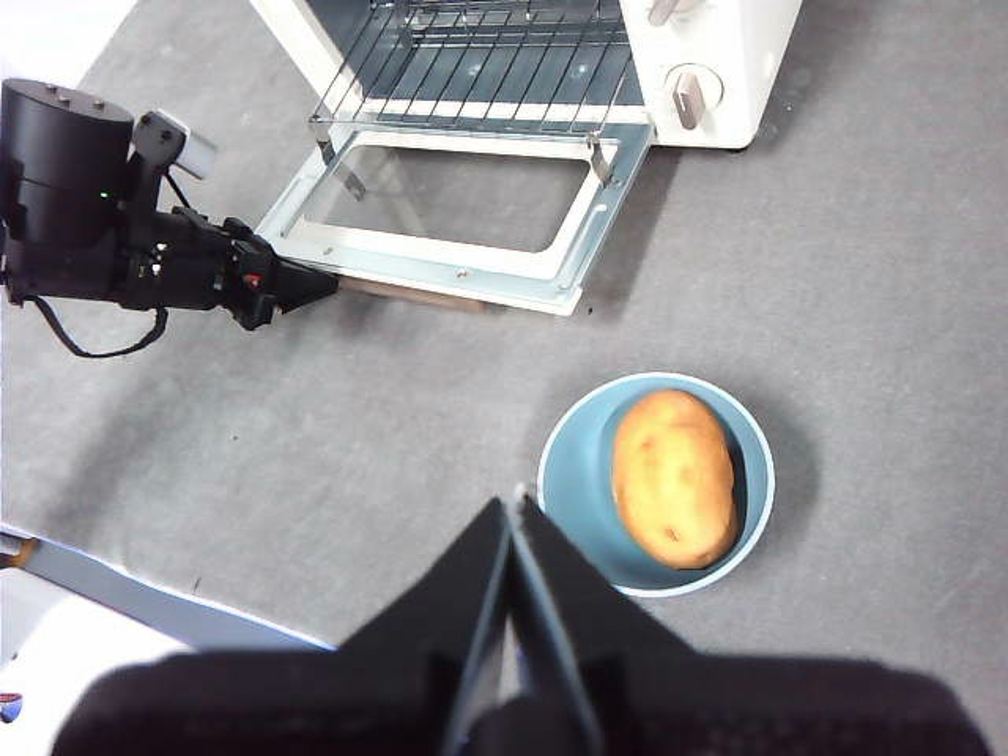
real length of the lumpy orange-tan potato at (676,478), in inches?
3.7
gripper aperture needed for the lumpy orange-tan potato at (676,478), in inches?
2.5
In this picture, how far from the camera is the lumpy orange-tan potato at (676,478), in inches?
14.1
